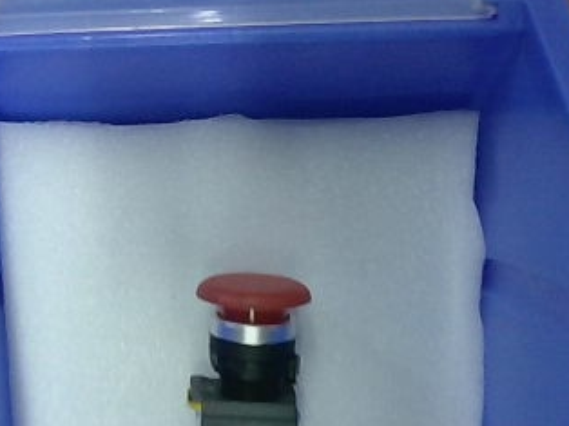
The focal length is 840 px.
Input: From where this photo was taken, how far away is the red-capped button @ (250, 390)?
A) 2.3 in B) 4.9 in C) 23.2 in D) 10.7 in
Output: D
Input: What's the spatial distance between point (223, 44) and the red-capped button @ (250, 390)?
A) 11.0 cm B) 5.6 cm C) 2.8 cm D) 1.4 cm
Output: A
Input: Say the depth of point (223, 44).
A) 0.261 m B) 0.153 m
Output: A
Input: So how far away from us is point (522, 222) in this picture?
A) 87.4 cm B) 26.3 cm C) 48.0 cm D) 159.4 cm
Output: B
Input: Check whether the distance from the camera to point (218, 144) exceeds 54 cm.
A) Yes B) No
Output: B
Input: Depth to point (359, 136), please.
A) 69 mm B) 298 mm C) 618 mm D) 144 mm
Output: B
